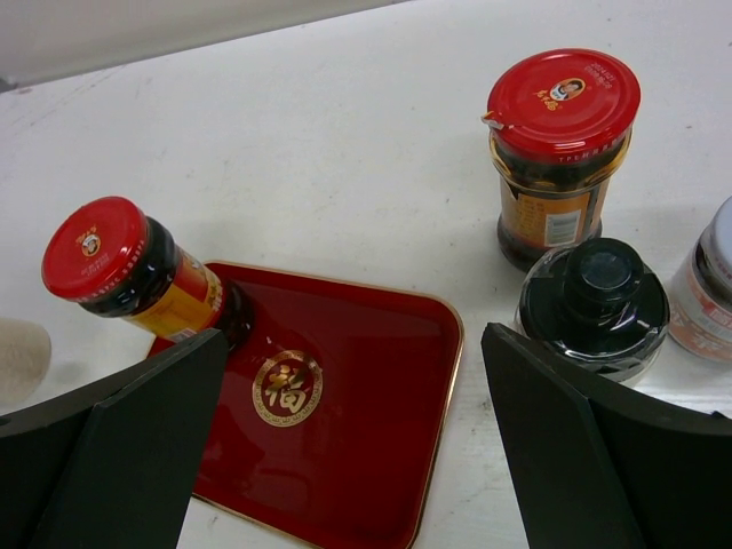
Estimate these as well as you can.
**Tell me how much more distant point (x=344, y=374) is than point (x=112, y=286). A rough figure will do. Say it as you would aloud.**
three inches

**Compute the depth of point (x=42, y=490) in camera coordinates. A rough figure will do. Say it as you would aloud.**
three inches

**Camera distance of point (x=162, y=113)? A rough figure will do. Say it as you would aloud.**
twenty-one inches

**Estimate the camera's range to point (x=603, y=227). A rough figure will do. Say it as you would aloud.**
twelve inches

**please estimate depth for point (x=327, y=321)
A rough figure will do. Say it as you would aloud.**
thirteen inches

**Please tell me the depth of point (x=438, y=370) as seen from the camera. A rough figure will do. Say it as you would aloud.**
twelve inches

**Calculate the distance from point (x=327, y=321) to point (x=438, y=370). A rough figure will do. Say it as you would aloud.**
four inches

